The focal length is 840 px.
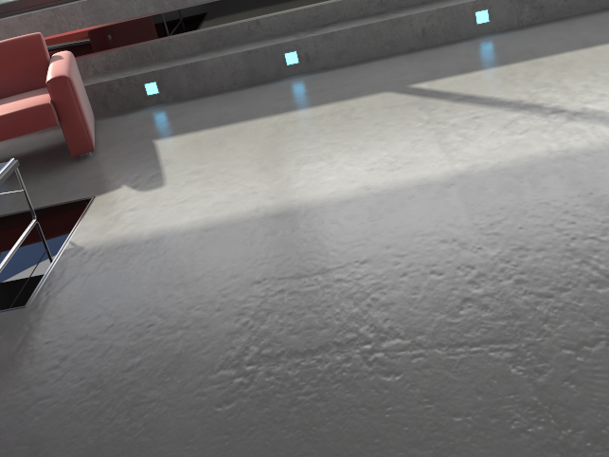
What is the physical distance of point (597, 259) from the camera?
3525 mm

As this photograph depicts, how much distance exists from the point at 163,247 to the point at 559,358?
235 cm

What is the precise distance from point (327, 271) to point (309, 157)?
1542mm

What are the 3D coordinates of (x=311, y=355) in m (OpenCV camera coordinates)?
(0.03, 0.50, 3.38)

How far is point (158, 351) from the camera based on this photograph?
3.66 meters

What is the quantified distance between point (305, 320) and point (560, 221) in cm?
128

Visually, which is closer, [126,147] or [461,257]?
[461,257]

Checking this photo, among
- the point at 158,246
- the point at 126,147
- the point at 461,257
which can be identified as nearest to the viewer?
the point at 461,257

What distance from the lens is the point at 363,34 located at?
23.2 feet

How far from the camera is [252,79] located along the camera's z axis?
23.9 feet

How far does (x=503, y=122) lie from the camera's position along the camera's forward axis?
514 cm

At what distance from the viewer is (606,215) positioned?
383 centimetres

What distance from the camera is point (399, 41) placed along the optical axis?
280 inches

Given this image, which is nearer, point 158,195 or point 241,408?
point 241,408

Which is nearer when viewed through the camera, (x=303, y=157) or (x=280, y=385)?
(x=280, y=385)

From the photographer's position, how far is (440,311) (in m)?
3.44

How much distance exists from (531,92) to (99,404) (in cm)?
352

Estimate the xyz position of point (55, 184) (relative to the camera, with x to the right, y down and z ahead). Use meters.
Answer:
(-1.79, -0.32, 6.02)

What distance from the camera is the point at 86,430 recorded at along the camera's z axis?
326 cm

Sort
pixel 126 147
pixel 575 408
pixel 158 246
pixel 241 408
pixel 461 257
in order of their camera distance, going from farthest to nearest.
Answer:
pixel 126 147, pixel 158 246, pixel 461 257, pixel 241 408, pixel 575 408

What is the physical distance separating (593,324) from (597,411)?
49 centimetres

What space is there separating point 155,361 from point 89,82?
14.6ft

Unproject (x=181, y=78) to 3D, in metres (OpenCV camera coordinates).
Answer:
(-1.08, -1.31, 7.28)
